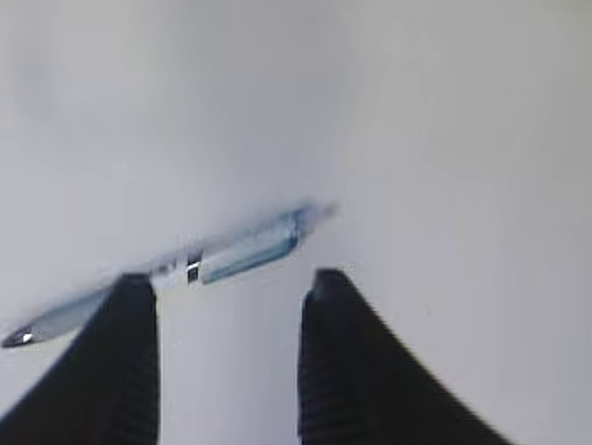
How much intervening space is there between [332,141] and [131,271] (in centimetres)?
10.1

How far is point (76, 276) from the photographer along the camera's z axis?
1.159 ft

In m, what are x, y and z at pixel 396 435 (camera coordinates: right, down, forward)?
(0.009, 0.019, 0.080)

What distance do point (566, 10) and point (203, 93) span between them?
14.7 centimetres

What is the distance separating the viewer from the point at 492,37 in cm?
32.7

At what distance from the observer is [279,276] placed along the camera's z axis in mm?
346

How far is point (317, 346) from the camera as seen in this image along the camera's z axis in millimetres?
104

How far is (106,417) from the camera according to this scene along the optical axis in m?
0.082

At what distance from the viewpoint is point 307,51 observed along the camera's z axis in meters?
0.334

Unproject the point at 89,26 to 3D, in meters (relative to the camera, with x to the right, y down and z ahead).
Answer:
(-0.088, -0.083, 0.339)

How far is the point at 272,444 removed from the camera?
1.167ft

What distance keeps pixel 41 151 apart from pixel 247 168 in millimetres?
90

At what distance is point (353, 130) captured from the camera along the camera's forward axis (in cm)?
33.6

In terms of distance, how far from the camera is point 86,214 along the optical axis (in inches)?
13.75

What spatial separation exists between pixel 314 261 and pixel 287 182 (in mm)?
34

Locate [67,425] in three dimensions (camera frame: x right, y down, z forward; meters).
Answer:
(-0.022, 0.019, 0.080)

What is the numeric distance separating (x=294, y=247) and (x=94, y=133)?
0.097 metres

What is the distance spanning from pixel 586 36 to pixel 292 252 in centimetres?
14.4
